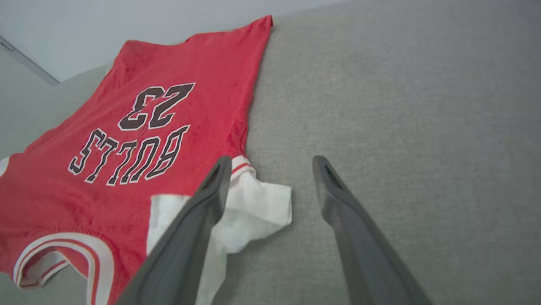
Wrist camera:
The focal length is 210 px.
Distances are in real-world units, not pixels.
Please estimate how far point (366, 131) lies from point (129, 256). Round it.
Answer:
9 in
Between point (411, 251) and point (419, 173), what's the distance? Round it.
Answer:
2 in
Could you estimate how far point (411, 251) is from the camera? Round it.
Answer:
5 in
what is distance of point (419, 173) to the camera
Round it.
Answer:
6 in
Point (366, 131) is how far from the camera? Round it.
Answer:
7 in
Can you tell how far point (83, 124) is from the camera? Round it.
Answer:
12 in
